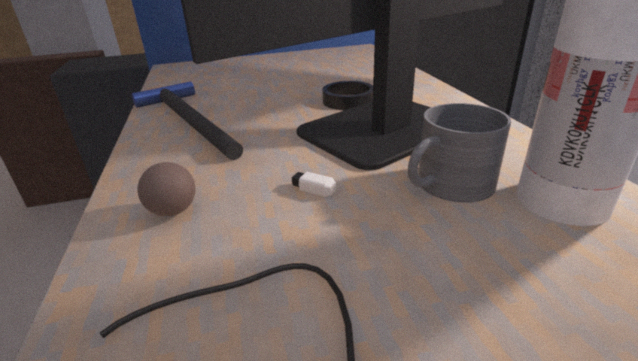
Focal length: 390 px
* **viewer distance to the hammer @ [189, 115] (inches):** 24.0
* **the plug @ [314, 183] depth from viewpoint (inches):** 16.9
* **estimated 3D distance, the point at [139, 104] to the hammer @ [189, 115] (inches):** 6.5
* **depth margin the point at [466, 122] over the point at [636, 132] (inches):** 5.1
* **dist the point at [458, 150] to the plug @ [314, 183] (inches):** 6.0
